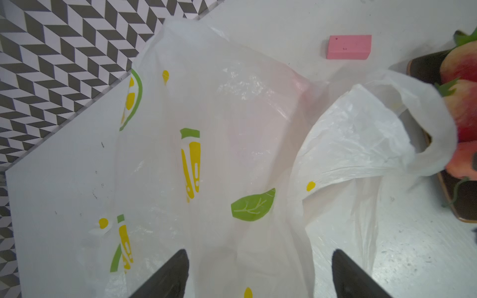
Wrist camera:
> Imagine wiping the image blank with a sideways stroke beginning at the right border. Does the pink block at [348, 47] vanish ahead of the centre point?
Yes
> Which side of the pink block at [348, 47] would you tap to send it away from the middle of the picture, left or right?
Left
